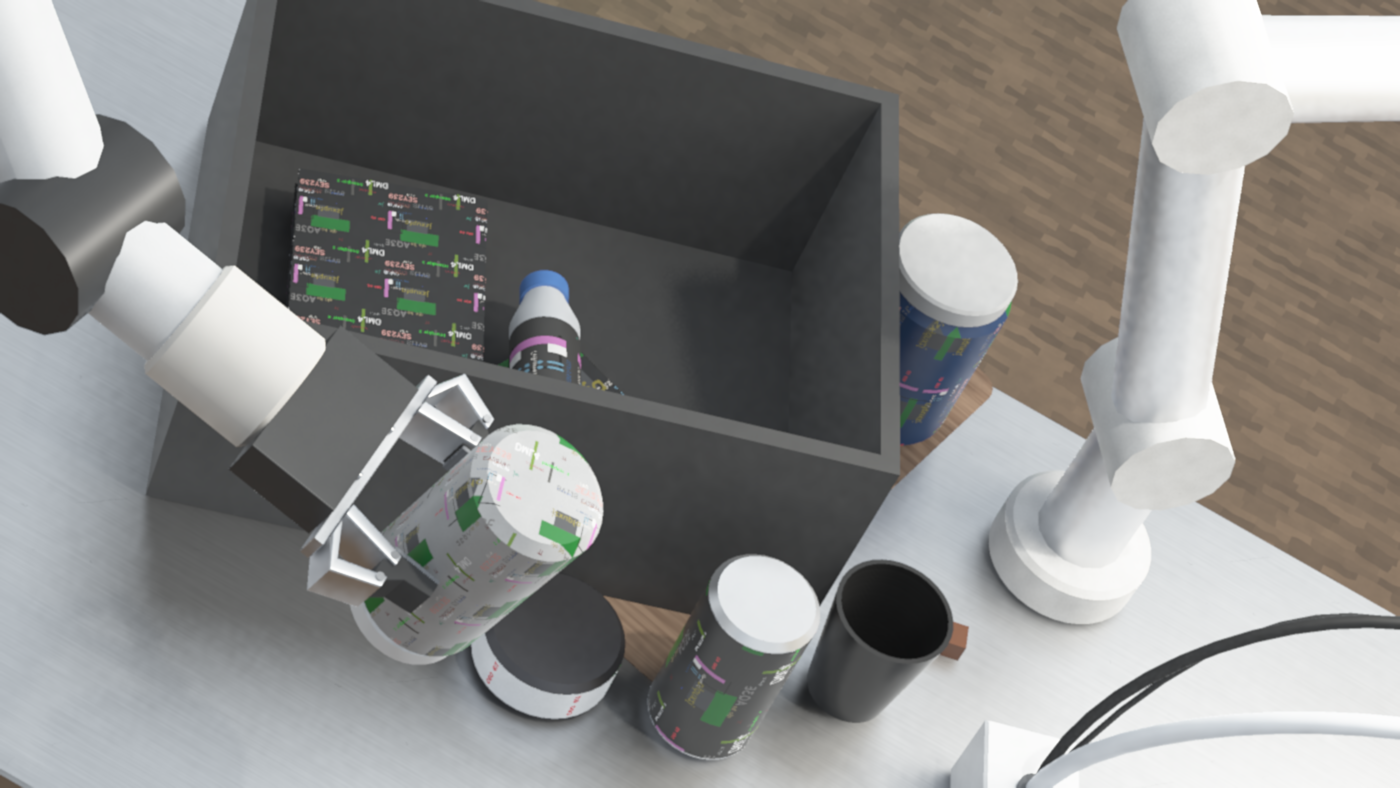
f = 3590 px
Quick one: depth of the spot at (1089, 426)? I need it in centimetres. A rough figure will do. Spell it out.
three hundred forty-eight centimetres

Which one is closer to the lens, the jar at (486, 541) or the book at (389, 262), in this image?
the jar

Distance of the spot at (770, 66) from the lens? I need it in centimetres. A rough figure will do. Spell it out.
two hundred twenty centimetres

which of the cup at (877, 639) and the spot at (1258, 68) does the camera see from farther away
the cup at (877, 639)

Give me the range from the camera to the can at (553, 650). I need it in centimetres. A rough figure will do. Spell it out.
two hundred five centimetres

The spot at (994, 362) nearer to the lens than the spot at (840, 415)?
no

